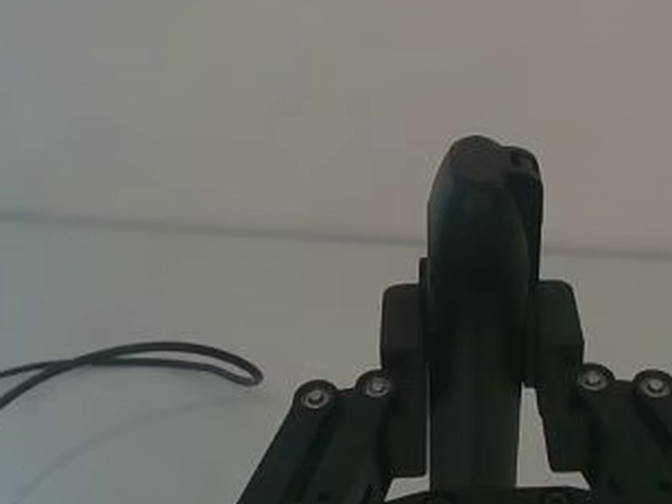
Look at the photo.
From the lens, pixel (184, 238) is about 705 millimeters away.
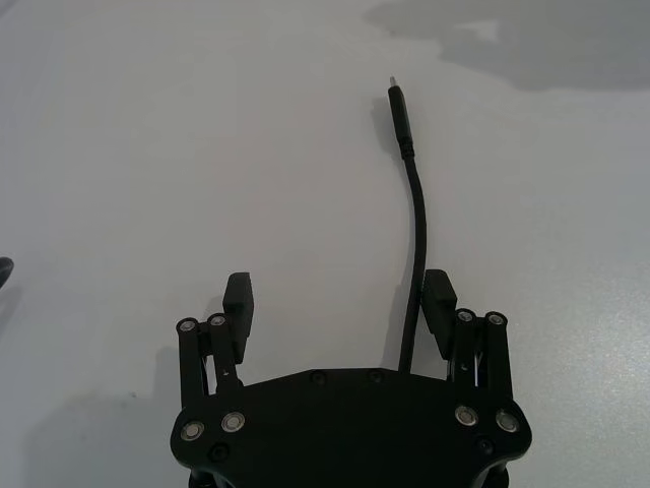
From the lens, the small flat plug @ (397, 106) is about 230 millimeters away.
